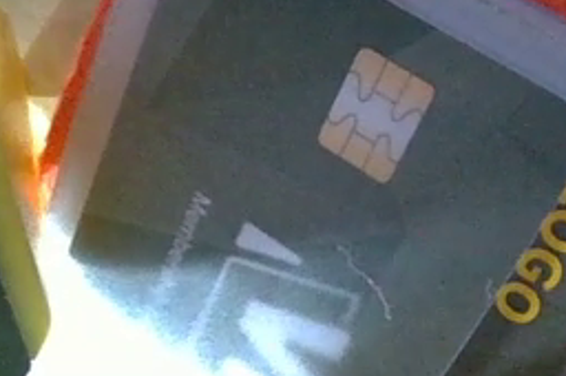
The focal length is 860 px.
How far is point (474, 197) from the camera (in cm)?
8.6
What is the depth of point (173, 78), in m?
0.099
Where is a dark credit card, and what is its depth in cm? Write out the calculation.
Pixel: (326, 182)
Opposite edges: (119, 111), (549, 353)
Apparent span = sqrt((549 - 119)^2 + (353 - 111)^2) = 493 px
Actual span ≈ 5.6 cm
Distance from the camera = focal length * actual span / apparent span = 860 * 5.6 / 493 = 9.8 cm
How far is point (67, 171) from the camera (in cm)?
11.1
